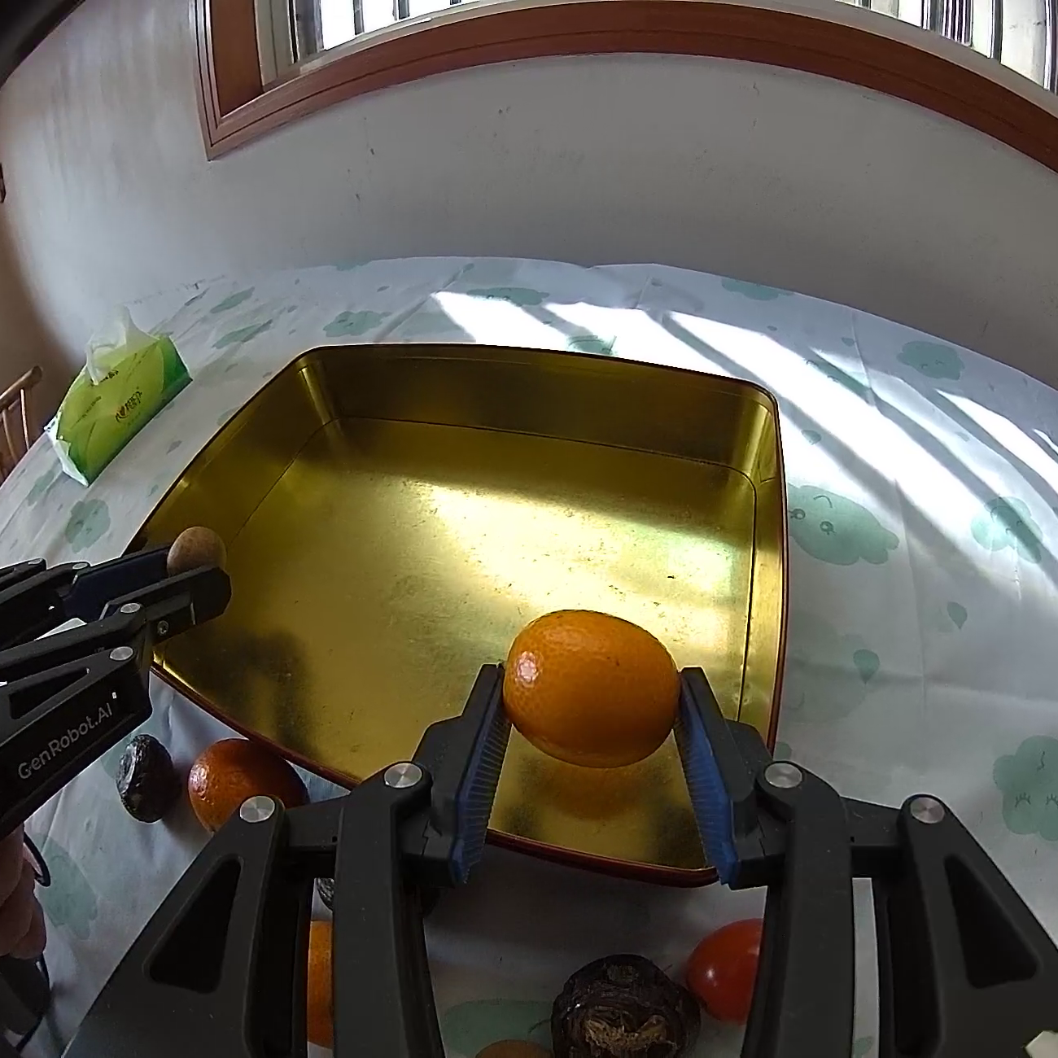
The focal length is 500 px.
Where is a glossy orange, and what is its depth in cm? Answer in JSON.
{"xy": [591, 688], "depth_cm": 9.6}
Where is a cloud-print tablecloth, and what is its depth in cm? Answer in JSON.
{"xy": [1000, 618], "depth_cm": 17.0}
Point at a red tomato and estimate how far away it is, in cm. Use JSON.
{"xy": [725, 968], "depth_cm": 8.7}
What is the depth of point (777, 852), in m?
0.06
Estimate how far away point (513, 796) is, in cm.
13.8
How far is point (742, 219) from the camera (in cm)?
41.9
